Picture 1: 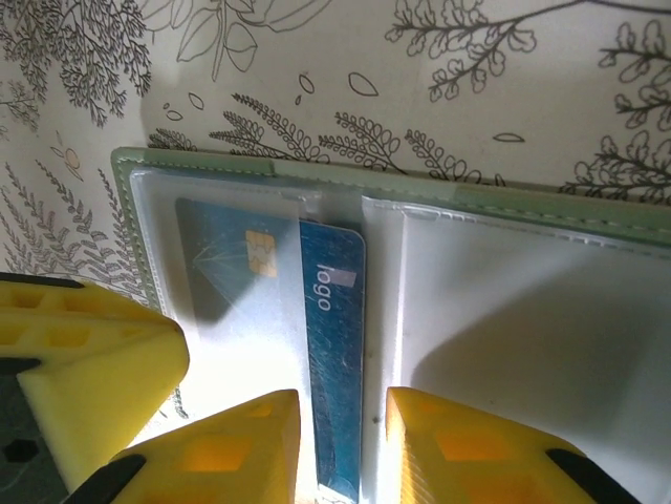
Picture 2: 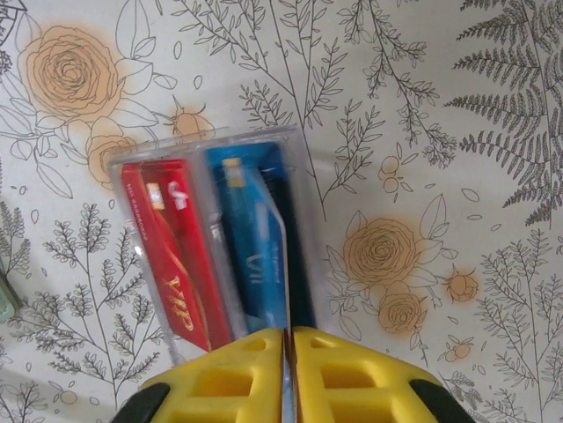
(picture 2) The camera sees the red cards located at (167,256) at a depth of 144mm.
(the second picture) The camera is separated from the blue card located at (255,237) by 117mm.
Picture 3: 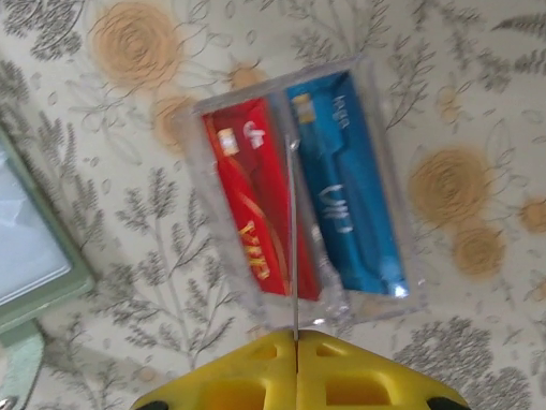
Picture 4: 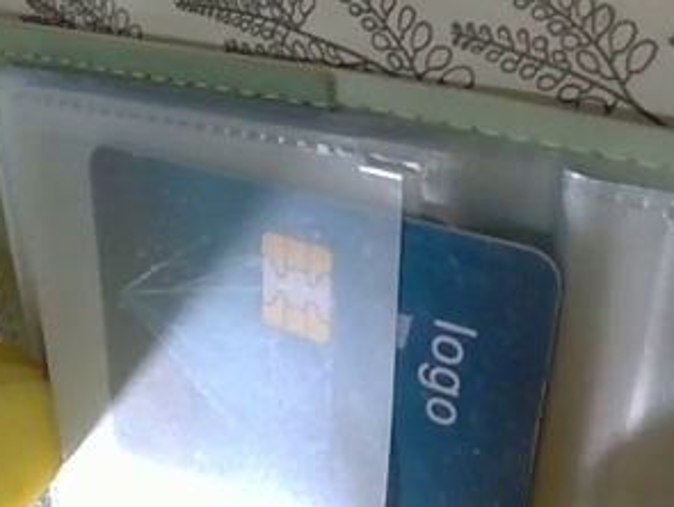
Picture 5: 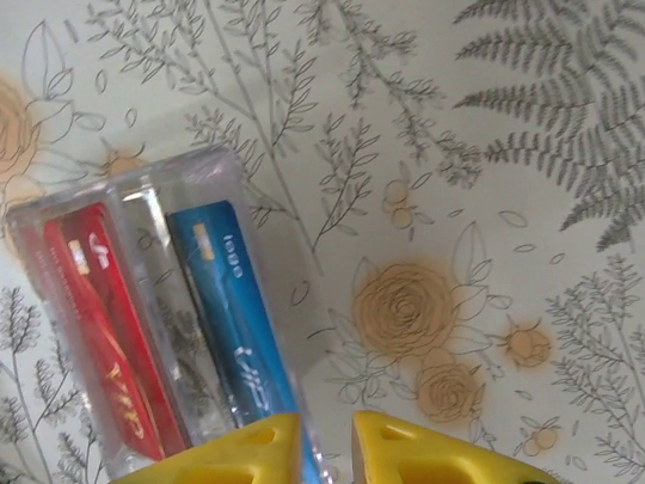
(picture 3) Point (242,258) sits 224mm from the camera.
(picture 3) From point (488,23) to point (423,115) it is 55mm.
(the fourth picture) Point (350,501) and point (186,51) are 53mm apart.
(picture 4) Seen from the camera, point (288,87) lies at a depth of 93mm.
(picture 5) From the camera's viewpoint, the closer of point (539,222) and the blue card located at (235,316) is the blue card located at (235,316).
